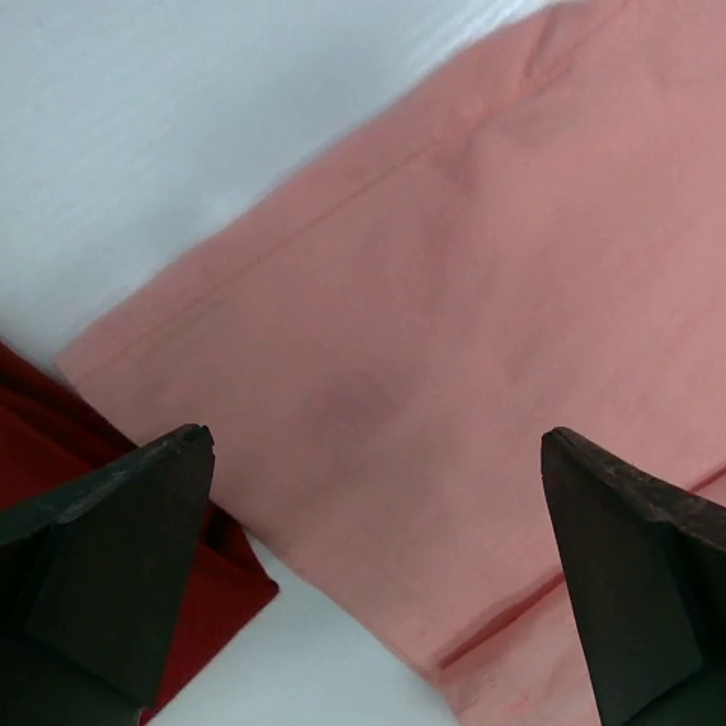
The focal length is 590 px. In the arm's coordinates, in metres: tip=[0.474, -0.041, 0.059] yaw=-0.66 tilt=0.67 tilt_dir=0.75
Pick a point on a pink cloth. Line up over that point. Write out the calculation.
Pink cloth: at (605, 233)
Going straight down, the gripper lands at: (366, 394)
Gap right in the picture ~ 0.077 m
Gap up in the picture ~ 0.049 m
Picture right, in the arm's axes = (cos(yaw), sin(yaw)) = (cos(-0.66), sin(-0.66)) = (0.790, -0.613)
Picture up, in the arm's axes = (-sin(yaw), cos(yaw)) = (0.613, 0.790)
Move = gap right * picture right + gap up * picture up = 0.077 * (0.790, -0.613) + 0.049 * (0.613, 0.790) = (0.091, -0.008) m
Target = tip + move = (0.474, -0.041) + (0.091, -0.008) = (0.565, -0.049) m
Distance to move = sqrt(0.091**2 + (-0.008)**2) = 0.091 m
Already lined up (within 0.02 m)? 0.091 >= 0.02, so no
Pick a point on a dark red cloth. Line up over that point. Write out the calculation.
Dark red cloth: at (5, 434)
Going straight down, the gripper lands at: (366, 394)
Gap right in the picture ~ -0.097 m
Gap up in the picture ~ -0.001 m
Picture right, in the arm's axes = (cos(yaw), sin(yaw)) = (cos(-0.66), sin(-0.66)) = (0.790, -0.613)
Picture up, in the arm's axes = (-sin(yaw), cos(yaw)) = (0.613, 0.790)
Move = gap right * picture right + gap up * picture up = -0.097 * (0.790, -0.613) + (-0.001) * (0.613, 0.790) = (-0.077, 0.059) m
Target = tip + move = (0.474, -0.041) + (-0.077, 0.059) = (0.397, 0.018) m
Distance to move = sqrt((-0.077)**2 + 0.059**2) = 0.097 m
Already lined up (within 0.02 m)? 0.097 >= 0.02, so no
